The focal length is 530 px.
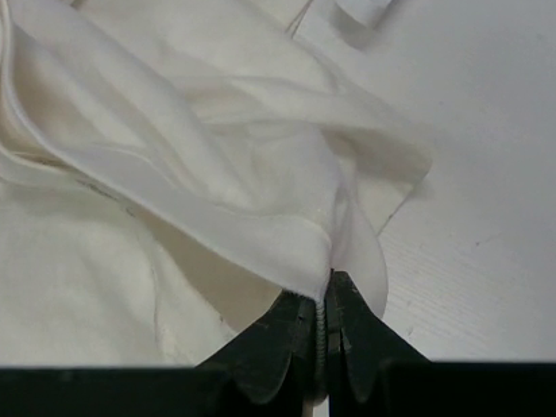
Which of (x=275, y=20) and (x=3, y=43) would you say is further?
(x=275, y=20)

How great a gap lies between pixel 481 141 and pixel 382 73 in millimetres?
76

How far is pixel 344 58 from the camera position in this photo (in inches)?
12.86

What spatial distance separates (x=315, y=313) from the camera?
0.12 m

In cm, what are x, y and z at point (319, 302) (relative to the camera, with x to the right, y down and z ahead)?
(1.0, 2.3, 13.1)

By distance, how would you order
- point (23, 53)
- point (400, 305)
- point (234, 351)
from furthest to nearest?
point (400, 305), point (23, 53), point (234, 351)

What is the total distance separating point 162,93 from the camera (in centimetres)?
22.3

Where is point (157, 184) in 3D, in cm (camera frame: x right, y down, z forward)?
(-4.2, -0.9, 19.1)

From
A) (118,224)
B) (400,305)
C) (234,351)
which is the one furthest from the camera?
(400,305)

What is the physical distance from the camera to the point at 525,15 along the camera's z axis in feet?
1.10

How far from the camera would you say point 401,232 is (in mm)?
322

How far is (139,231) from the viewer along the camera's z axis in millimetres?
246

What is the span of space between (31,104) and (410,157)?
0.654ft

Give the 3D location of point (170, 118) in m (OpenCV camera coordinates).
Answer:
(-0.042, -0.036, 0.216)

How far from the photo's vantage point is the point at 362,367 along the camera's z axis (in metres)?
0.08

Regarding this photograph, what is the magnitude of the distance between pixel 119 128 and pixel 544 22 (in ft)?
0.93

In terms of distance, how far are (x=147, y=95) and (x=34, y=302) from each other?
119 mm

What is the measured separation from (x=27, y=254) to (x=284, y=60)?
169 mm

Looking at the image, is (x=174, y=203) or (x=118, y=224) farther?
(x=118, y=224)

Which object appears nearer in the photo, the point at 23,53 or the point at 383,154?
the point at 23,53

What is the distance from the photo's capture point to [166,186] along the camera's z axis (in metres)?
0.19

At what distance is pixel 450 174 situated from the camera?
32.6 cm

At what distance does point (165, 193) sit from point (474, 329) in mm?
224
